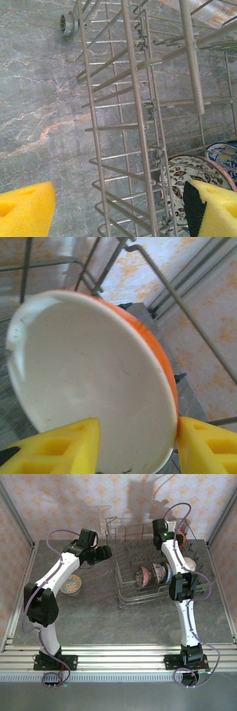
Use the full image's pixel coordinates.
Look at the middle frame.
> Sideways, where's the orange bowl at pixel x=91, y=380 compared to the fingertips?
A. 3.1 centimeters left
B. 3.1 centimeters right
A
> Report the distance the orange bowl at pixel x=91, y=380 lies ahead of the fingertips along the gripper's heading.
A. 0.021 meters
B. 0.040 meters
B
